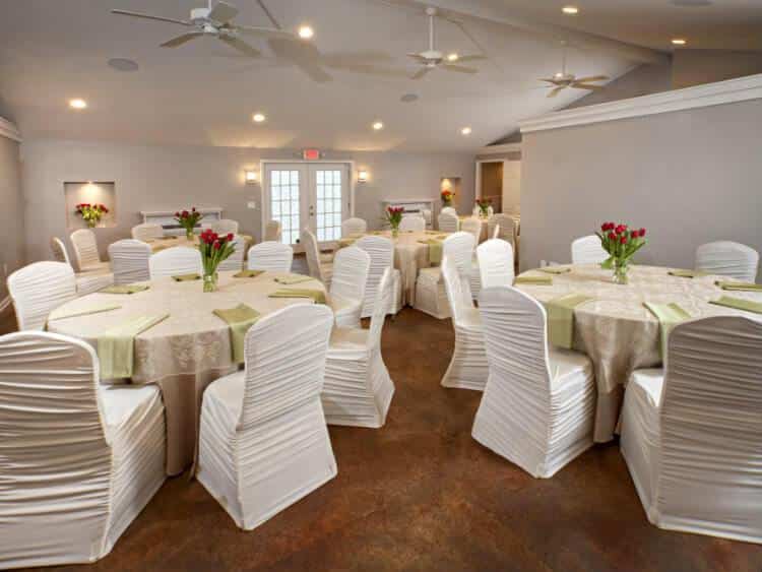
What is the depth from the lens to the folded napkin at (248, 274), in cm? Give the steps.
Edge pixels: (235, 273), (262, 273)
Physical size across the view: about 21.1 cm
Apparent size = 262 - 235 = 27 px
Focal length: about 520 px
Depth = focal length * physical size / apparent size = 520 * 21.1 / 27 = 406.4 cm
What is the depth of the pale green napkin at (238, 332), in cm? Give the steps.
Edge pixels: (238, 304), (239, 365)
Physical size across the view: about 32.1 cm
Apparent size = sqrt((239 - 238)^2 + (365 - 304)^2) = 61 px
Depth = focal length * physical size / apparent size = 520 * 32.1 / 61 = 273.6 cm
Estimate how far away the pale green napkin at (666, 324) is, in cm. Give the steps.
Edge pixels: (644, 301), (665, 363)
Physical size across the view: about 35.4 cm
Apparent size = sqrt((665 - 644)^2 + (363 - 301)^2) = 65 px
Depth = focal length * physical size / apparent size = 520 * 35.4 / 65 = 283.2 cm
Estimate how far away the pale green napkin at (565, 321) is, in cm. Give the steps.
Edge pixels: (568, 295), (568, 349)
Physical size across the view: about 31.4 cm
Apparent size = 349 - 295 = 54 px
Depth = focal length * physical size / apparent size = 520 * 31.4 / 54 = 302.4 cm
